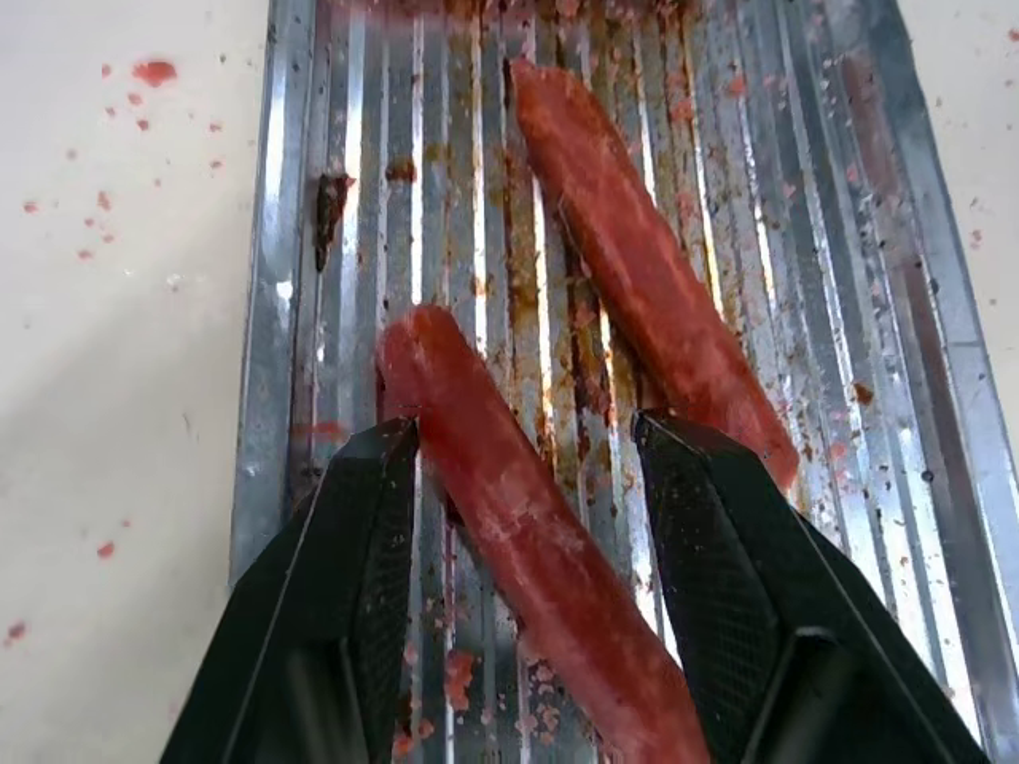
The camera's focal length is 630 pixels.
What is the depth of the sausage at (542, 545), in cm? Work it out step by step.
Real size ≈ 1.8 cm
Opposite edges: (493, 577), (579, 522)
Size in the image = √((579 − 493)² + (577 − 522)²) = 102 px
Depth = focal length × real size ÷ size in the image = 630 × 1.8 ÷ 102 = 11.1 cm
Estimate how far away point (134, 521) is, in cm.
11.0
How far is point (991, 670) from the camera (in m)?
0.116
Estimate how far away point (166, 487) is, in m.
0.111
